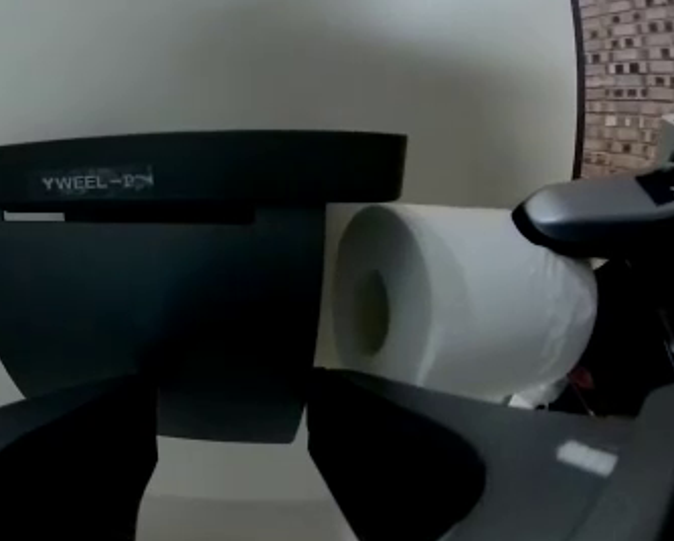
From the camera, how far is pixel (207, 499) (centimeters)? 27.0 centimeters or so.
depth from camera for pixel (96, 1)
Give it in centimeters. Its depth is about 10.2 centimeters.
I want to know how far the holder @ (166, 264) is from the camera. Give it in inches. Roughly 2.9 inches.
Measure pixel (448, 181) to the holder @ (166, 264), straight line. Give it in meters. The distance is about 0.190 meters.
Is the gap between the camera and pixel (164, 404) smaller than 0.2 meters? yes
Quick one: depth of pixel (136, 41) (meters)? 0.121 meters from the camera.
